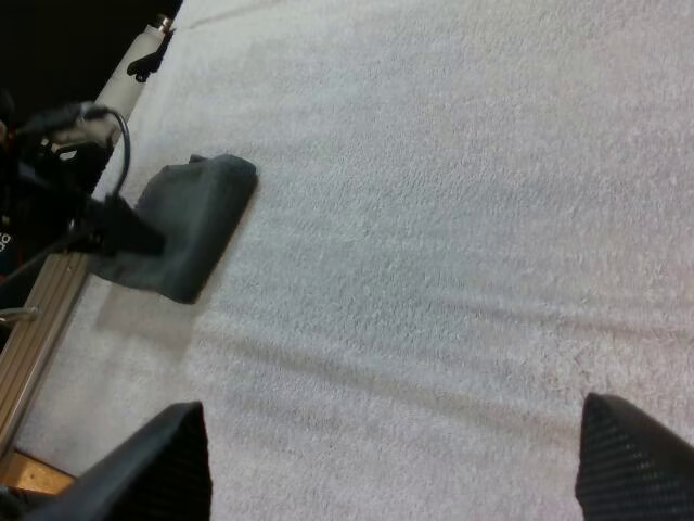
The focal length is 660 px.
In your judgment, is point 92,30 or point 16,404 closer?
point 16,404

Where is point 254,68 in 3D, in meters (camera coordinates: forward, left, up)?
(0.751, 0.114, 0.228)

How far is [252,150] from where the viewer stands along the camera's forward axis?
27.13 inches

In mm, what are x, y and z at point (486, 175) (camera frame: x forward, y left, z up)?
(522, -104, 75)

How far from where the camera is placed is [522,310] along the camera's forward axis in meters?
0.458

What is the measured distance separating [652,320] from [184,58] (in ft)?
2.161

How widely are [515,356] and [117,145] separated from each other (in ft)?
2.002

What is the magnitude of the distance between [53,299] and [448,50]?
51.3cm

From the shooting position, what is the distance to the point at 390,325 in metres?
0.509

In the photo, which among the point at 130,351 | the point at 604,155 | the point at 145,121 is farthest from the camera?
the point at 145,121

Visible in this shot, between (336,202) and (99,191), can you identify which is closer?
(336,202)

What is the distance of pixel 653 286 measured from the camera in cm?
42.0

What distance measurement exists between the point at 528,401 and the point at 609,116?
0.218m

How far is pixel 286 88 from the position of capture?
0.704 metres

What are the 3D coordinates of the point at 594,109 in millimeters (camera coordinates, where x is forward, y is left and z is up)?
(497, -179, 121)

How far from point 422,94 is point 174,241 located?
281 mm

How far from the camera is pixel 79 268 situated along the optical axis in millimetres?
763

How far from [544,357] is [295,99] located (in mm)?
392

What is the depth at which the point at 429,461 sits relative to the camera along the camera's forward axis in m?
0.448

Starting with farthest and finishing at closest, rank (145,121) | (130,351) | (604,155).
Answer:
(145,121)
(130,351)
(604,155)

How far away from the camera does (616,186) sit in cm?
46.1

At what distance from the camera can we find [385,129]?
601 mm
